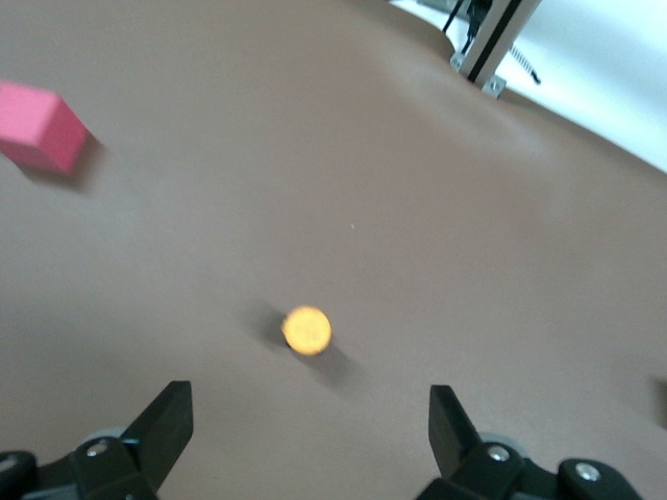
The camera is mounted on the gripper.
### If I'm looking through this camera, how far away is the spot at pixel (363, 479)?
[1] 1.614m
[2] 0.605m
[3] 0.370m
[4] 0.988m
3

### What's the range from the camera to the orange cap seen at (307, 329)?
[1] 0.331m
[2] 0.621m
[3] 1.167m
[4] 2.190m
1

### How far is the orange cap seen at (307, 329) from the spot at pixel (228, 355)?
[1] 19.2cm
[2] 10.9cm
2

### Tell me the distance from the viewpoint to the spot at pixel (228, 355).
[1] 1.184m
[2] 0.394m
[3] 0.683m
2

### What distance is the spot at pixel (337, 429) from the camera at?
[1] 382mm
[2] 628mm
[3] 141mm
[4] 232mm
1

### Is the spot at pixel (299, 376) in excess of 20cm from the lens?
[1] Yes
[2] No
1

